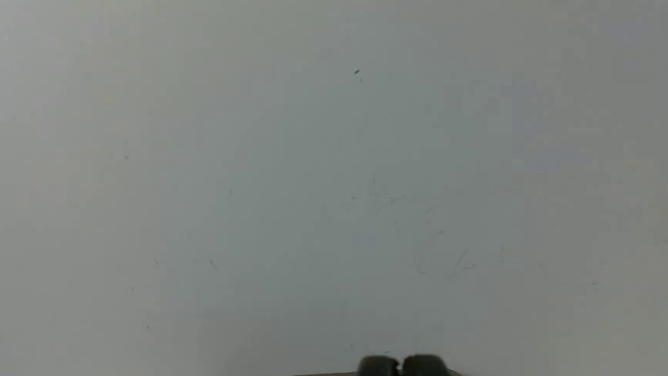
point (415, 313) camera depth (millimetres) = 683
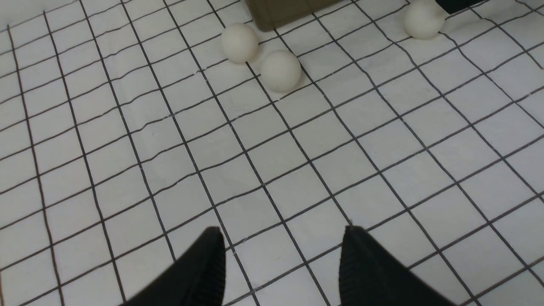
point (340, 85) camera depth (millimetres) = 391
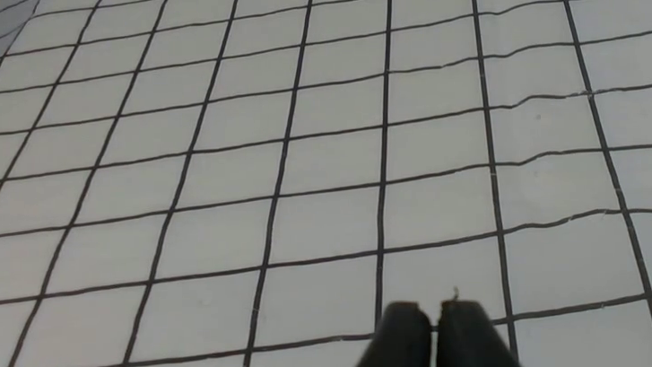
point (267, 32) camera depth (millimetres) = 463
